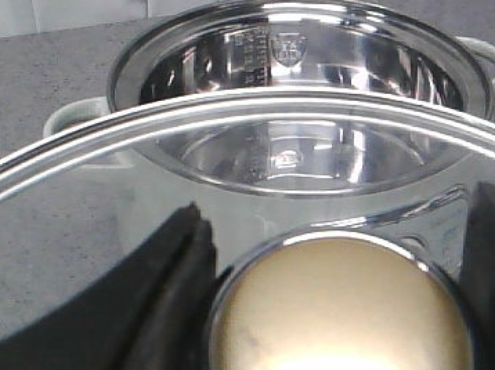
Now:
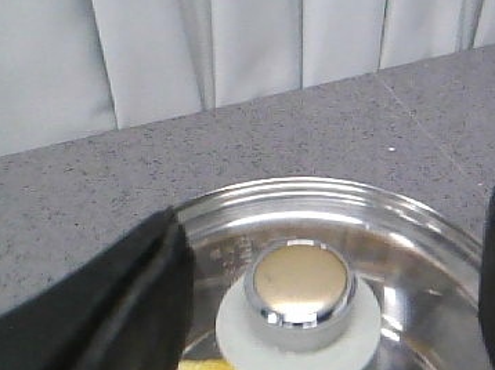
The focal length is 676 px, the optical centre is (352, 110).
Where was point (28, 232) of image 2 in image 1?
[81, 76]
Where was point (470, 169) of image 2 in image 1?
hidden
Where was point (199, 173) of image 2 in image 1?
hidden
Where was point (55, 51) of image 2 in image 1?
out of view
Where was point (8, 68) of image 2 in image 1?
out of view
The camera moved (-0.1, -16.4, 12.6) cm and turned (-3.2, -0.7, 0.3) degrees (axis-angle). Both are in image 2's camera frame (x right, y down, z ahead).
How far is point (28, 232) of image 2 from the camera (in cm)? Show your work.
Match in image 1: (81, 76)
Lens distortion: small
Without the rotation = (81, 76) rotated by (3.2, 0.7, -0.3) degrees = (89, 40)
Disparity in y = 40 − 232 = -192 px
Pixels from centre = 40 − 110 = -70 px
Depth = (focal length × move down − pixels from centre × move ahead) ÷ disparity = (676 × (-16.4) − (-70) × 12.6) ÷ (-192) = (-11086.4 − (-882)) ÷ (-192) = -10204.4 ÷ (-192) = 53.1 cm
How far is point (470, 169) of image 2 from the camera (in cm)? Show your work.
Match in image 1: hidden, so can't triangulate
Estimated depth ≈ 62.8 cm
